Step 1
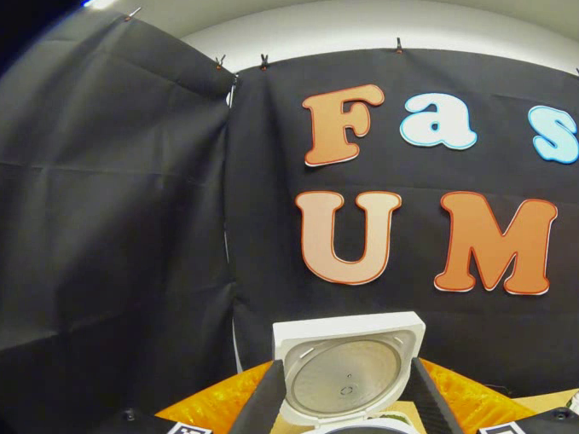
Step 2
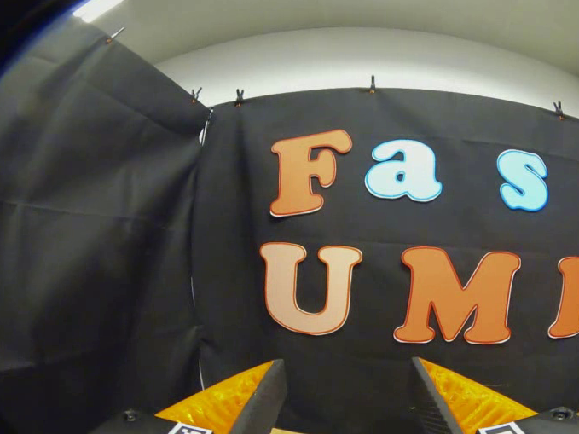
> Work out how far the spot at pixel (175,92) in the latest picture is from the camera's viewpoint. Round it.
92 centimeters
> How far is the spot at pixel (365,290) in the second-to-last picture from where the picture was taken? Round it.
73 centimeters
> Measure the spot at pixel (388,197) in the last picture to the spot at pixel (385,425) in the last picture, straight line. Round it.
81 centimeters
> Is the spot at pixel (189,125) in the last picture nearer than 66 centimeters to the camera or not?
nope
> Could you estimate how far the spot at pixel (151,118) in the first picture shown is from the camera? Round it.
72 centimeters
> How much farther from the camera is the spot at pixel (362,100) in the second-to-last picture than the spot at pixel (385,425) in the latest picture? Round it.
26 centimeters
